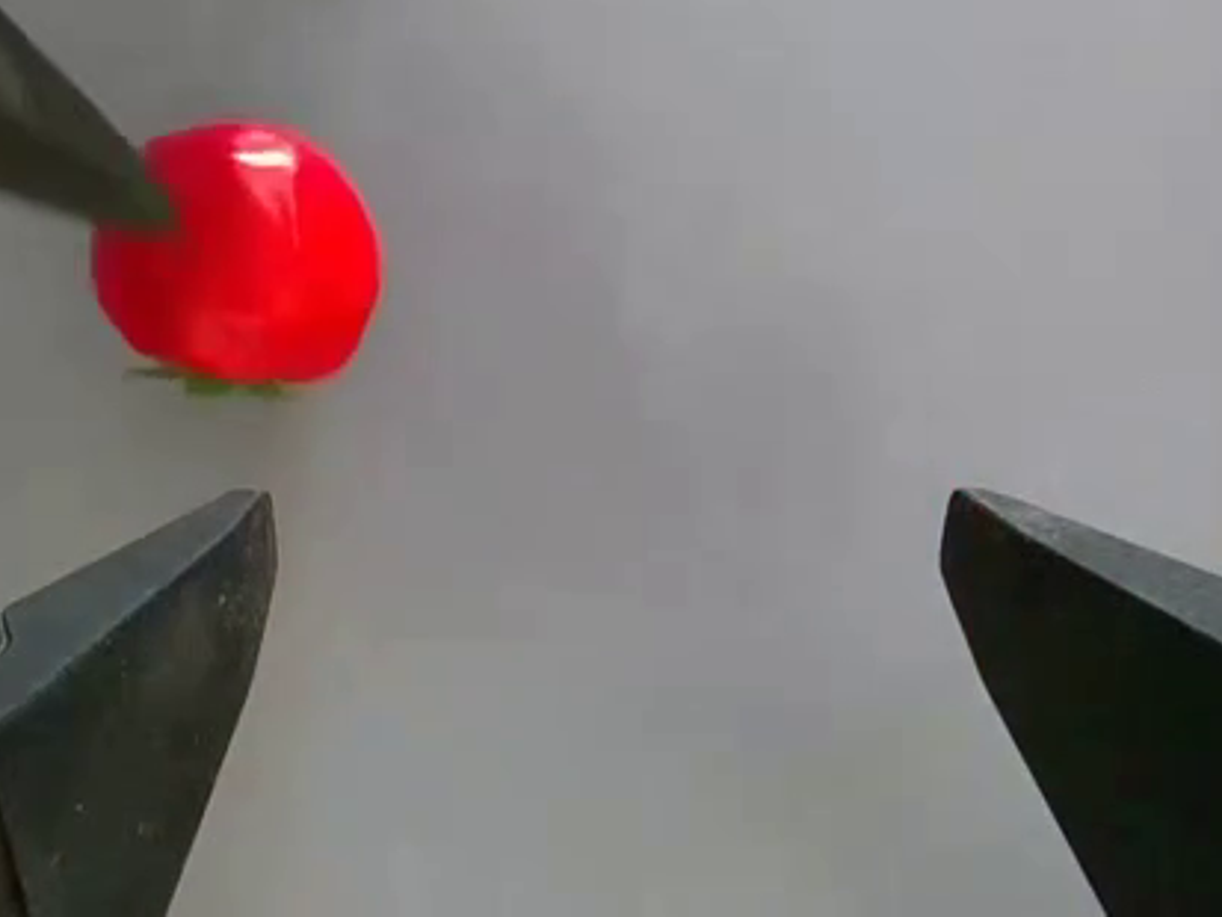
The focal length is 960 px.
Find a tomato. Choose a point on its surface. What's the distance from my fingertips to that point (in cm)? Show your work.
Where the fingertips would meet: at (641, 549), depth ≈ 10.9 cm
Tomato: at (235, 252), depth ≈ 20.7 cm
Forward = object depth - fingertip depth = 20.7 - 10.9 = 9.8 cm
Right of the fingertips ≈ -7.8 cm
Down from the fingertips ≈ -4.7 cm
Distance = sqrt(forward^2 + right^2 + down^2) = sqrt(9.8^2 + (-7.8)^2 + (-4.7)^2) = 13.4 cm
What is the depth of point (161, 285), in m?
0.21
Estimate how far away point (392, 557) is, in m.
0.28
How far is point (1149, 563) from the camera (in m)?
0.08
